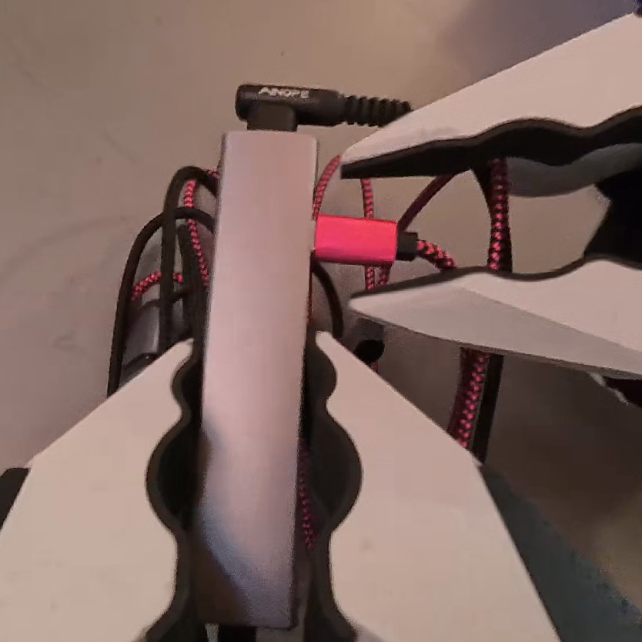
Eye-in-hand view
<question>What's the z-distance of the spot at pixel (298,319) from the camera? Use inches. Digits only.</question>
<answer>5.0</answer>
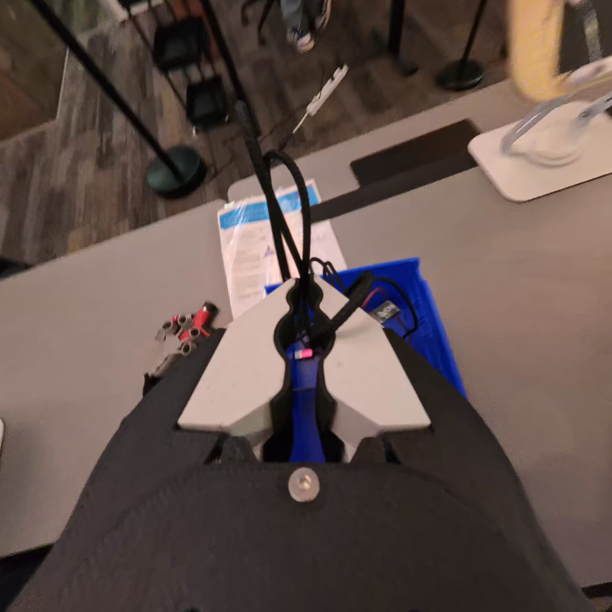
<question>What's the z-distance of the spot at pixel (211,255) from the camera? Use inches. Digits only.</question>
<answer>21.4</answer>
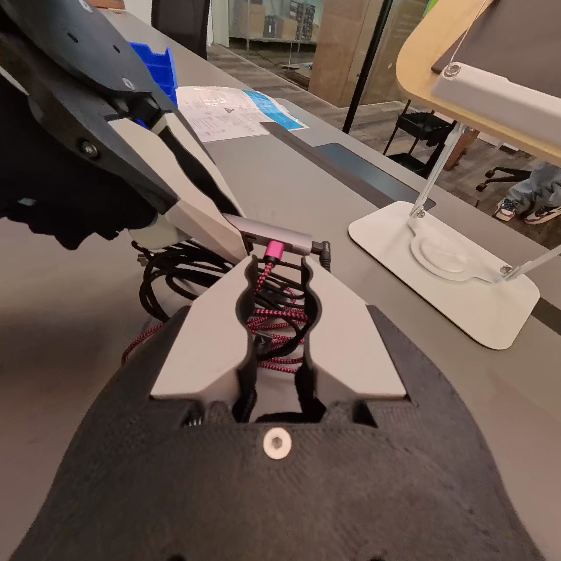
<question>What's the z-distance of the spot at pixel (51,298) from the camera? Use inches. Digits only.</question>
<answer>8.4</answer>
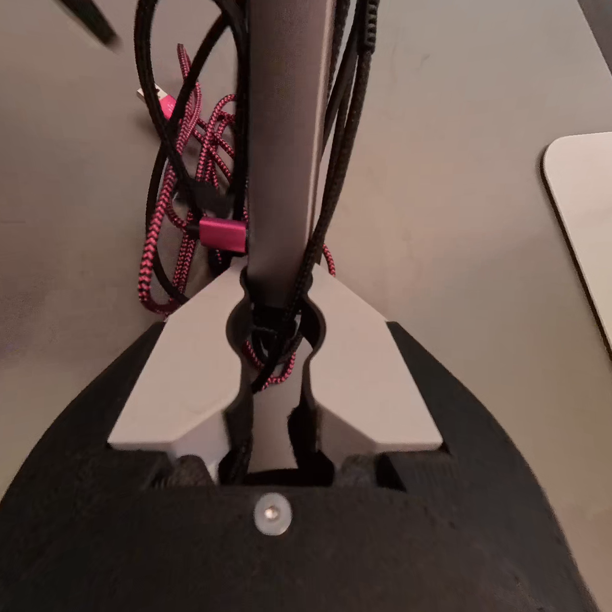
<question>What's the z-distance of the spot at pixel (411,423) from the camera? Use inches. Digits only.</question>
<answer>2.8</answer>
